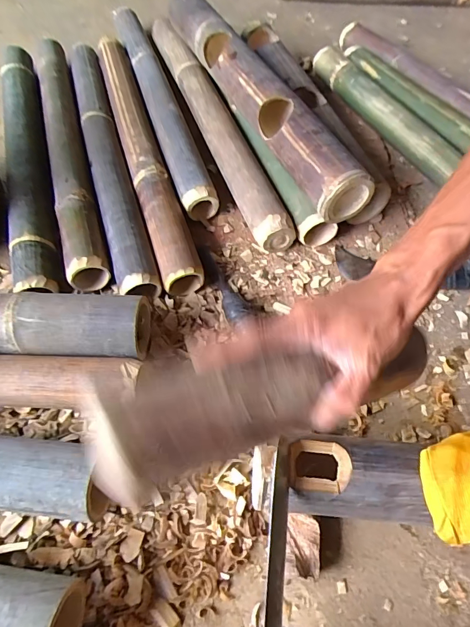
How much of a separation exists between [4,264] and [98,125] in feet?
0.960

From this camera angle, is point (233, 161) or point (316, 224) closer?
point (316, 224)

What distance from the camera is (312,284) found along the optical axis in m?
0.579

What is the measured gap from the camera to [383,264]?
0.295 m

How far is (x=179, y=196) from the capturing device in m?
0.625

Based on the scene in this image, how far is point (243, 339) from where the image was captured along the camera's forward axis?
0.267 meters

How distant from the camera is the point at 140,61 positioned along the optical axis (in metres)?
0.792

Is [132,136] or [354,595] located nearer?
[354,595]

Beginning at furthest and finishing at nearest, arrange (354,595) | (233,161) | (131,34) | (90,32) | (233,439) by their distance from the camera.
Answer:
(90,32), (131,34), (233,161), (354,595), (233,439)

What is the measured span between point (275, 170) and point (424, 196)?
10.28 inches

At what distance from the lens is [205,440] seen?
238 millimetres

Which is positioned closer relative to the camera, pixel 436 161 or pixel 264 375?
pixel 264 375

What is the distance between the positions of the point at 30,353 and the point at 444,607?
532 mm

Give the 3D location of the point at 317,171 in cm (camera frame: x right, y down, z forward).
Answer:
(10.5, -18.0, 50.2)

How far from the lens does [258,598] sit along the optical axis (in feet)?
1.332

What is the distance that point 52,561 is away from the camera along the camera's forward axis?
1.317ft

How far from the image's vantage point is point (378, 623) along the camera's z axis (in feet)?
1.304

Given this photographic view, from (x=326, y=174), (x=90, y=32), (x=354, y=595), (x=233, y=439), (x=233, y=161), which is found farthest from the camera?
(x=90, y=32)

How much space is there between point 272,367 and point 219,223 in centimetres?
40.6

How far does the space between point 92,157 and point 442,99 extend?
0.598m

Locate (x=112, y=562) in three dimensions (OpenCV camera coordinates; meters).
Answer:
(-0.126, 0.256, 0.408)

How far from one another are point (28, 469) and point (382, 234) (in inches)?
22.07

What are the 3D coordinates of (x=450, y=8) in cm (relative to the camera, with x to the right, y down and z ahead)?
(47.9, -67.6, 88.0)
